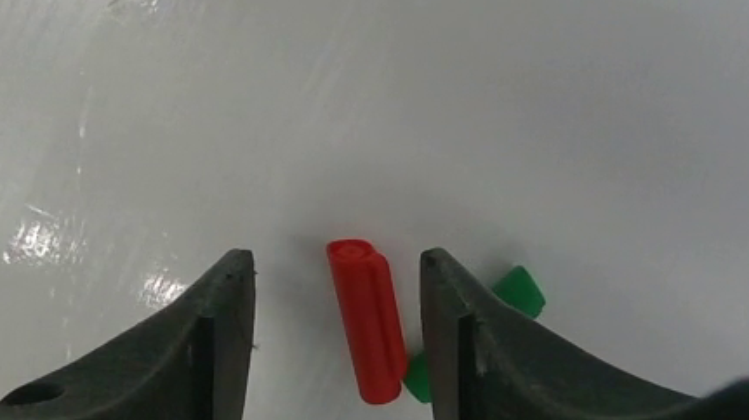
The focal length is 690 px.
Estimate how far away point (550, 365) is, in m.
0.083
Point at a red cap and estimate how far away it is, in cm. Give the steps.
Location: (362, 276)
Opposite edges: (353, 240), (390, 399)
Size in pixels = sqrt((390 - 353)**2 + (399 - 240)**2) = 163 px
Real size ~ 4.2 cm
Depth = focal length * real size / size in pixels = 690 * 4.2 / 163 = 17.8 cm
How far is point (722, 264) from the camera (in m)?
0.177
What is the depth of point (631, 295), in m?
0.178
